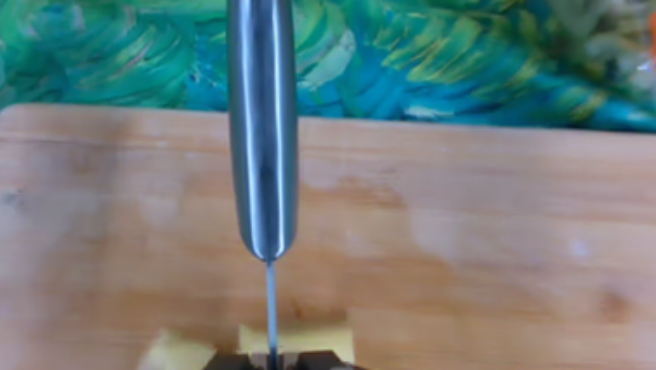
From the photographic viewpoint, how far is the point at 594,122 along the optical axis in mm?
343

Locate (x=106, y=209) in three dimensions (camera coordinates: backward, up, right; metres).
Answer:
(-0.334, -0.011, -0.095)

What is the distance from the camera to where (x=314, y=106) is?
0.346m

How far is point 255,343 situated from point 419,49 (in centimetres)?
14.5

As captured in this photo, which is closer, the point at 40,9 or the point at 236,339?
the point at 236,339

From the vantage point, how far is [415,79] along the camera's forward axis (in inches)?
13.62

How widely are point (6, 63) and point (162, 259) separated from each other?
0.114 m

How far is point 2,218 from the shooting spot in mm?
330

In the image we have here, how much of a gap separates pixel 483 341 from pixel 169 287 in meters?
0.132

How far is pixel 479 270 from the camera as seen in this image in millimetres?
330

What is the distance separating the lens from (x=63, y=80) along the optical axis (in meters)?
0.345

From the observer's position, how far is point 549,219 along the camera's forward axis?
0.332 metres

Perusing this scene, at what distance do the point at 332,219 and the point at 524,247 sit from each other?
8.0cm

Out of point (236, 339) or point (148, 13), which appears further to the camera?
point (148, 13)

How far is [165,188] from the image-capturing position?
1.100 ft

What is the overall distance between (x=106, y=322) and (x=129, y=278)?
0.066ft

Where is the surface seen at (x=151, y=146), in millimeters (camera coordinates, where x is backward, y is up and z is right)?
(-337, 17, -77)

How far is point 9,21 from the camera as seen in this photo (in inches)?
13.63

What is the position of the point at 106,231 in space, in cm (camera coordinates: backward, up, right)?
(-33.3, -2.0, -9.5)

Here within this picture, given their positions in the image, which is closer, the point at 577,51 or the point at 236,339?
the point at 236,339

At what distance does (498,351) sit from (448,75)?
118 millimetres
